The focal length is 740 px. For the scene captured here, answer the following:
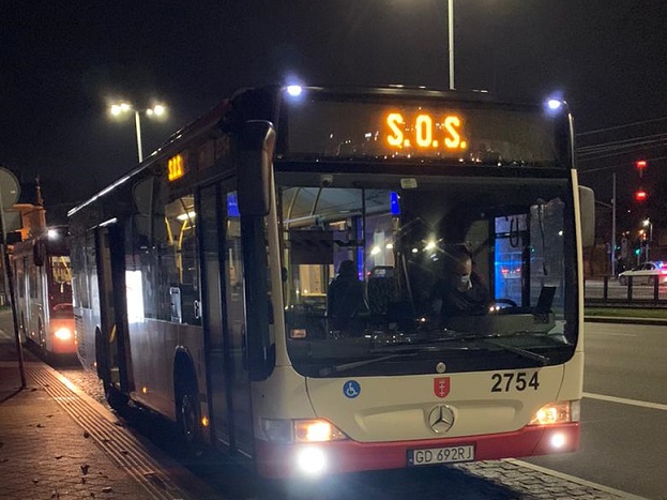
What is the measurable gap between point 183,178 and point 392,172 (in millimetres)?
2377

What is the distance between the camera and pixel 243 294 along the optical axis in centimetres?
560

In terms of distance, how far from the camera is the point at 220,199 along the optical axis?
6159 millimetres

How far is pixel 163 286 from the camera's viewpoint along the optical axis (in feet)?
26.0

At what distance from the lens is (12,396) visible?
11912mm

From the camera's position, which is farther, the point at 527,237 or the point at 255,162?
the point at 527,237

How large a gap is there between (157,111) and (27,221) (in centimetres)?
2653

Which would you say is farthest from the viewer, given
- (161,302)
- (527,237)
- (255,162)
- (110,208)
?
(110,208)

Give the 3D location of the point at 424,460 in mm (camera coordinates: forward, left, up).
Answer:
(5531, -692, -1606)

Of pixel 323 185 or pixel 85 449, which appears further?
pixel 85 449

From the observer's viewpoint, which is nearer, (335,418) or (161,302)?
(335,418)

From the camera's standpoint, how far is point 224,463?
300 inches

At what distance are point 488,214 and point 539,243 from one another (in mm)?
490

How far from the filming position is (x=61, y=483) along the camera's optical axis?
6.65m

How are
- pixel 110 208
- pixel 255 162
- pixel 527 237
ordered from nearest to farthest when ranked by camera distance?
pixel 255 162 → pixel 527 237 → pixel 110 208

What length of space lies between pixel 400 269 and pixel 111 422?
581cm

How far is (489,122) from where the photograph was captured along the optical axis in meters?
5.83

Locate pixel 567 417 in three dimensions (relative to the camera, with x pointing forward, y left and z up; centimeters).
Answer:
(585, -191, -136)

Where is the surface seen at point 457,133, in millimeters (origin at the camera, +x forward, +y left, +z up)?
(5770, -976, 916)

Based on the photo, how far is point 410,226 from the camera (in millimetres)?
5723

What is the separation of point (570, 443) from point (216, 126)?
3.87 metres

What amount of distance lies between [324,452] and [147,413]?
613 centimetres

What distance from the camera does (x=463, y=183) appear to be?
5.74 metres
